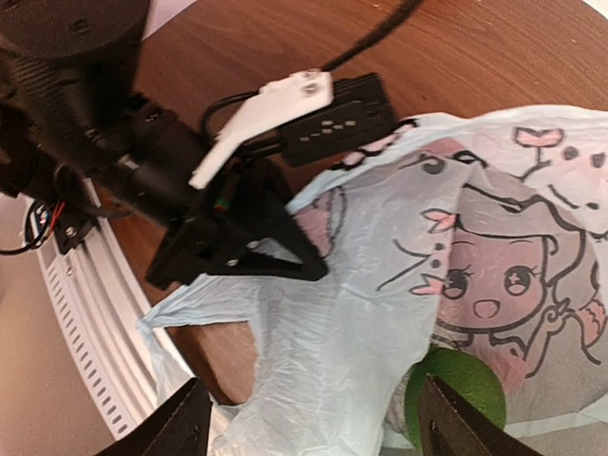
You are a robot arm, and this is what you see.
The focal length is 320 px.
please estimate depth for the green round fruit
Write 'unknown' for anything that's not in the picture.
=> 17.4 cm.
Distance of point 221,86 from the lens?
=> 33.2 cm.
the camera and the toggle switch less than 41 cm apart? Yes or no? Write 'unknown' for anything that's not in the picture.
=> unknown
